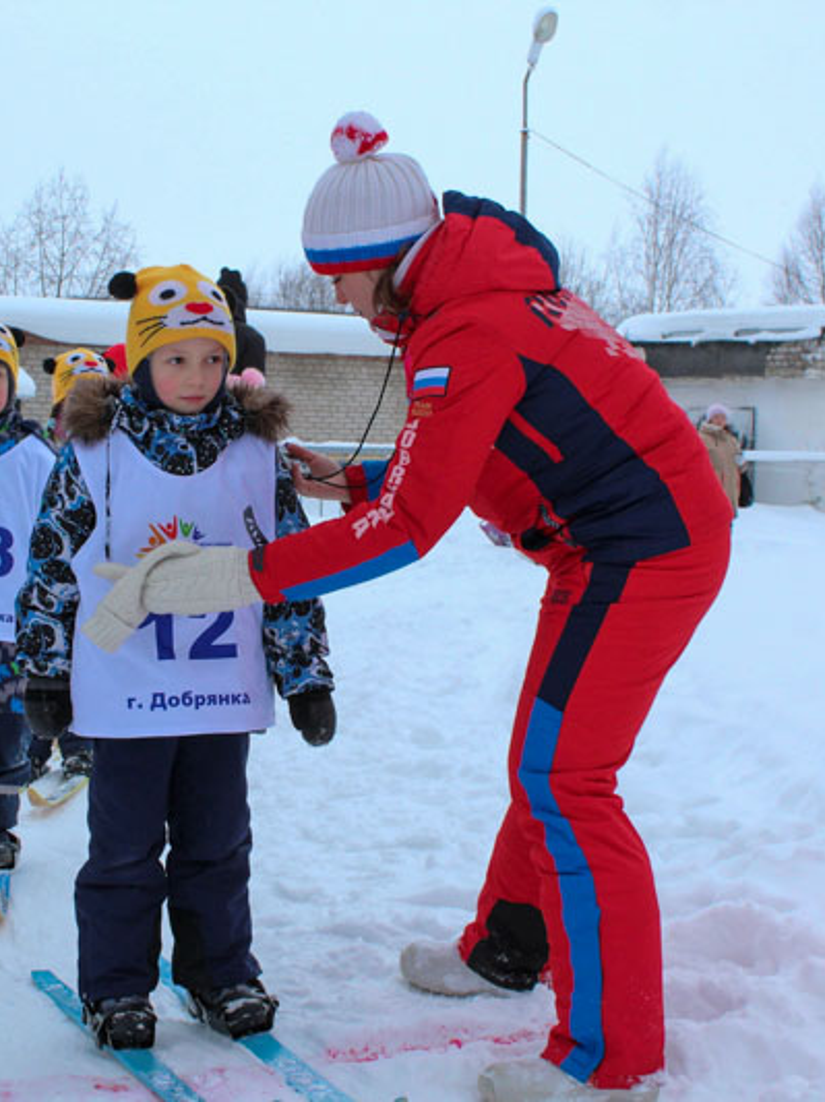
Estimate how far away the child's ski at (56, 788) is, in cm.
512.3
